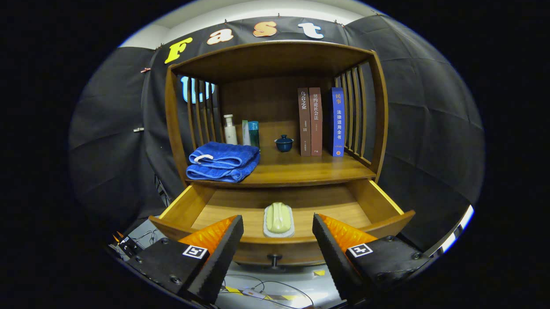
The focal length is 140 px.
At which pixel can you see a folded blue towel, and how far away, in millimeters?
(224, 161), 361 millimeters

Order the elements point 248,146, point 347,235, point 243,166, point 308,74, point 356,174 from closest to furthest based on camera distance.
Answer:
1. point 347,235
2. point 356,174
3. point 243,166
4. point 248,146
5. point 308,74

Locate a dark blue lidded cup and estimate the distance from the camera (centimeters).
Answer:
(284, 143), 53.0 centimeters

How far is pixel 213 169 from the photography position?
344 millimetres

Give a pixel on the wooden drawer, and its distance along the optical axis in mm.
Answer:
(380, 202), 241 mm

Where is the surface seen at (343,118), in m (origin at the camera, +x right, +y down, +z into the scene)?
(0.222, -0.136, 0.417)

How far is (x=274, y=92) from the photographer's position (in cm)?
57.9

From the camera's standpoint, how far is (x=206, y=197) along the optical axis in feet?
1.36

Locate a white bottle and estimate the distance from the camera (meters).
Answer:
(230,130), 0.531 meters

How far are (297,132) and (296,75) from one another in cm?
30.1

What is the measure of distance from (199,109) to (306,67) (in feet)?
1.36

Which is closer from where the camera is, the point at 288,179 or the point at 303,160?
the point at 288,179

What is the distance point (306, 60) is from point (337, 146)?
13.56 inches

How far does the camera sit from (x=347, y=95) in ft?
1.44

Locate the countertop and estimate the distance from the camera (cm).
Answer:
[319,171], 36.8 cm

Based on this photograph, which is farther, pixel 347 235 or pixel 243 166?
pixel 243 166

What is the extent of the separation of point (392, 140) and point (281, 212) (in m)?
0.84

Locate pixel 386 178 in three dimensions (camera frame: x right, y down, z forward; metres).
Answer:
(0.751, 0.178, 0.750)

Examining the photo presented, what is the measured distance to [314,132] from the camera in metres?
0.47

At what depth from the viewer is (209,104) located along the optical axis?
0.51 metres

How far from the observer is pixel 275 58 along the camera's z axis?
0.33 m

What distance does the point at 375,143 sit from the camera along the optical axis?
11.74 inches
